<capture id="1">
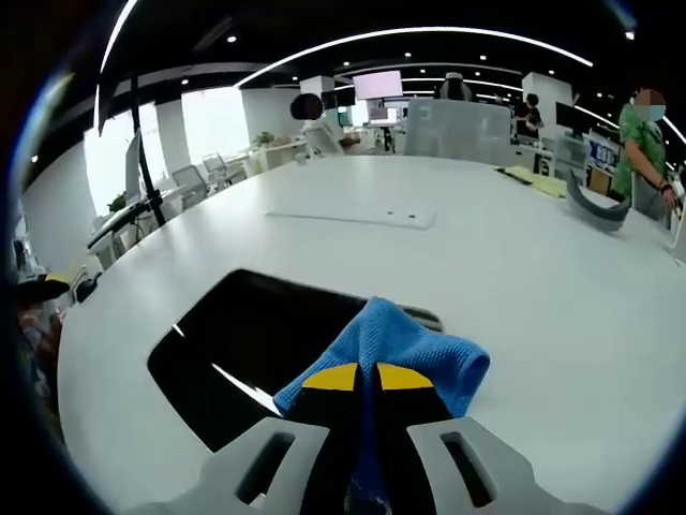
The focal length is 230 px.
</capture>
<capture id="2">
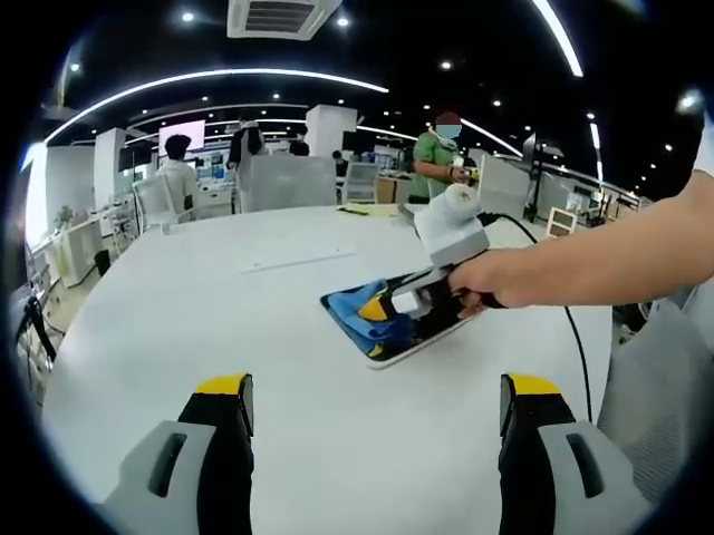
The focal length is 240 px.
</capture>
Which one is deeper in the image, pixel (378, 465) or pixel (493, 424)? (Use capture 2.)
That's pixel (493, 424).
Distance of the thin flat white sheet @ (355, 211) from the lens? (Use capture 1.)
I'd say 348 millimetres.
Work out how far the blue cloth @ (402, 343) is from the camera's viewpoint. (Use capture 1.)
The camera is 117 millimetres from the blue cloth @ (402, 343).
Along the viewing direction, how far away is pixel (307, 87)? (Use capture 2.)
Its depth is about 4054 millimetres.
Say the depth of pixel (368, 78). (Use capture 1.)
Maybe 2203 millimetres.
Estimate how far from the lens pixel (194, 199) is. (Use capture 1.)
Estimated at 2312 millimetres.
